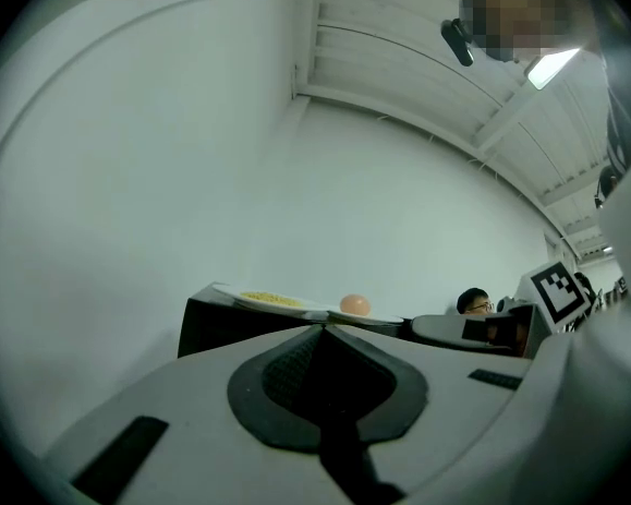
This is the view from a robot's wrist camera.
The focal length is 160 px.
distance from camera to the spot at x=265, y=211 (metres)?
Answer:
Its depth is about 0.953 metres.
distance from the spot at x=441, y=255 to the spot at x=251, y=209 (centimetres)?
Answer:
I get 135.4 centimetres.
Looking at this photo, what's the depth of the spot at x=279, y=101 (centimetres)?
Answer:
It's roughly 95.3 centimetres from the lens.
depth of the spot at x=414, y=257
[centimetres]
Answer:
101.1 centimetres.
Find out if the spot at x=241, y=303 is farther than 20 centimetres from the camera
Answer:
no
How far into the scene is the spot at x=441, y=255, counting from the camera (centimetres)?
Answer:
103.0 centimetres from the camera.
